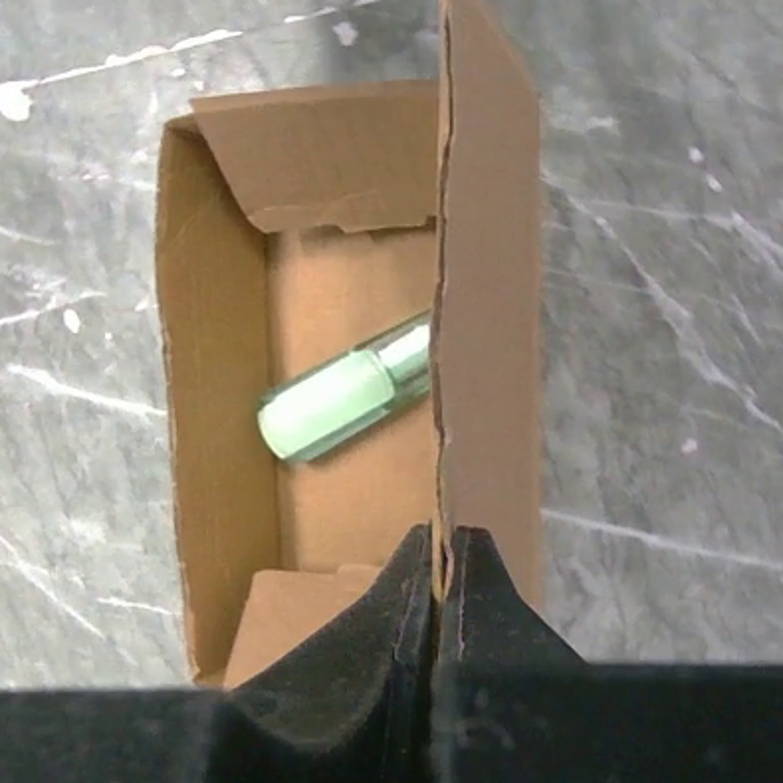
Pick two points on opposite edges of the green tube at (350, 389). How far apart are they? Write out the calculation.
True span ≈ 2.5 cm
Edge pixels: (334, 359), (370, 427)
Apparent span = √((370 - 334)² + (427 - 359)²) = 77 px
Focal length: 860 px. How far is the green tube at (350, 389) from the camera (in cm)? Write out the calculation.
Distance from the camera = focal length × true span / apparent span = 860 × 2.5 / 77 = 27.9 cm
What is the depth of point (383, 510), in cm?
30.5
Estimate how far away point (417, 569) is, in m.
0.119
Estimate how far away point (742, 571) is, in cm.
29.0
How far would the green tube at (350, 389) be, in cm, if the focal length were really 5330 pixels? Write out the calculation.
Distance from the camera = focal length × true span / apparent span = 5330 × 2.5 / 77 = 173.1 cm
